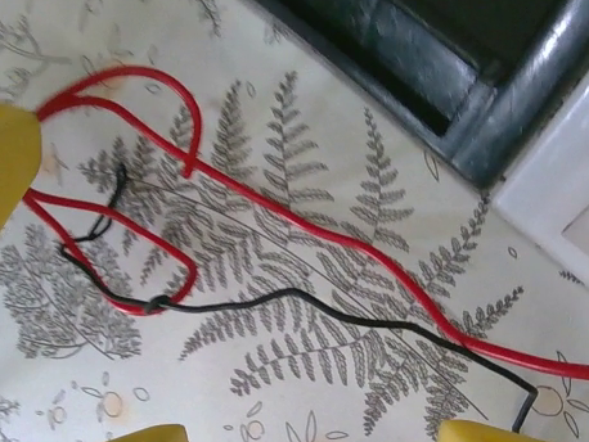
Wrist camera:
The z-distance from the camera to the spot at (x=49, y=398) is 19.0 cm.
By my estimate, the spot at (x=247, y=108) is 17.0 cm from the camera.
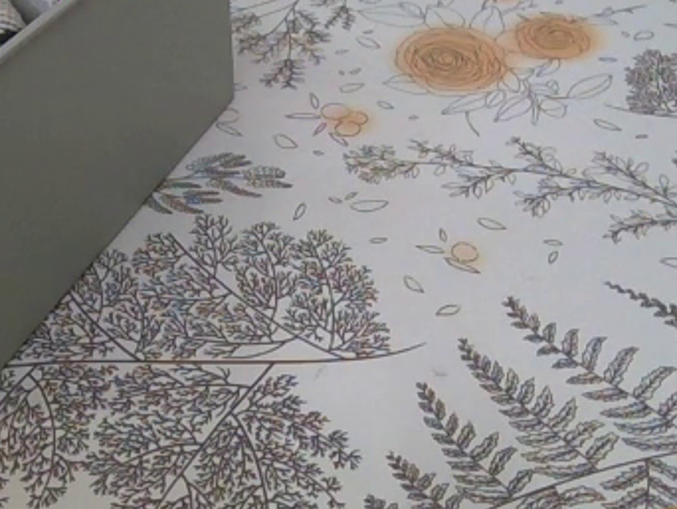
The z-distance from the camera to the spot at (x=674, y=129) is 26.5 cm.
By my estimate, the spot at (x=426, y=399) is 19.4 cm from the camera.
